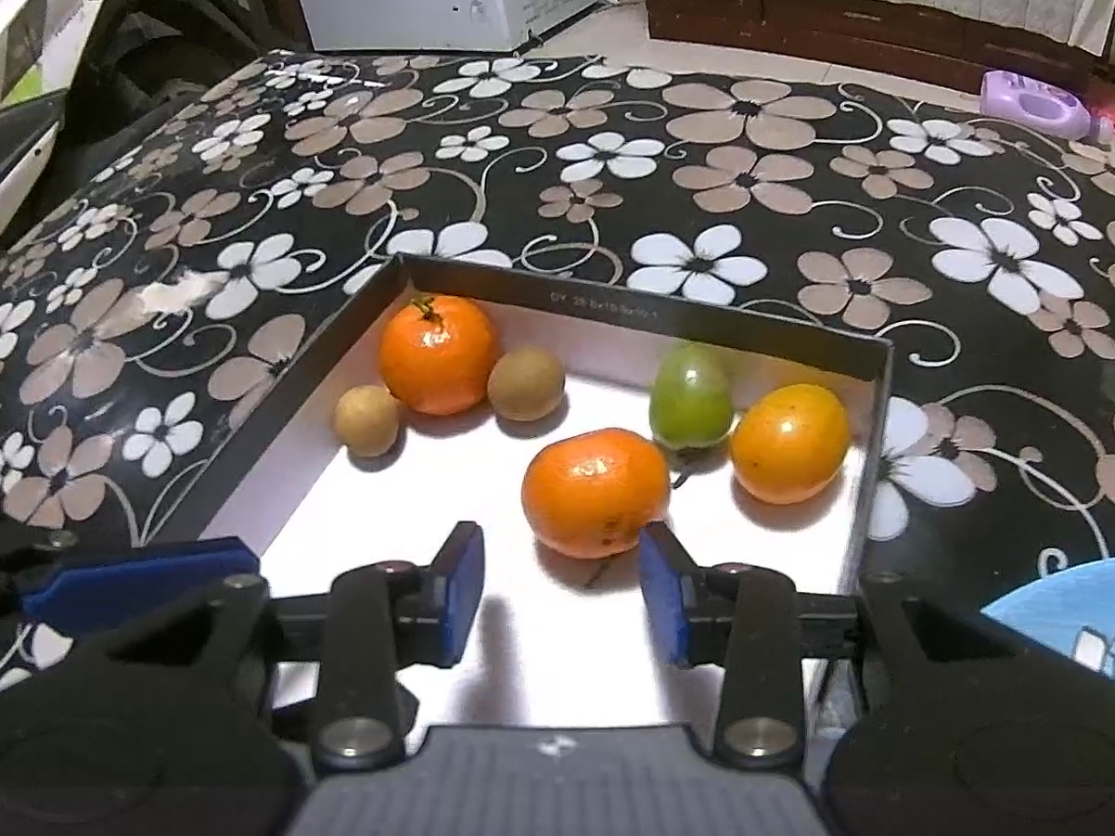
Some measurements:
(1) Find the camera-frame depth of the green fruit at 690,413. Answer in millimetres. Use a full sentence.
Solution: From where the picture was taken, the green fruit at 690,413 is about 202 millimetres away.
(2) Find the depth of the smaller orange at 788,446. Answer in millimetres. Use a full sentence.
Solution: From where the picture was taken, the smaller orange at 788,446 is about 181 millimetres away.
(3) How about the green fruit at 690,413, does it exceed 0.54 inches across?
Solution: Yes.
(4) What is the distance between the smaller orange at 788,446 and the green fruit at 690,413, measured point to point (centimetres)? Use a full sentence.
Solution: The real-world distance between the smaller orange at 788,446 and the green fruit at 690,413 is approximately 3.3 centimetres.
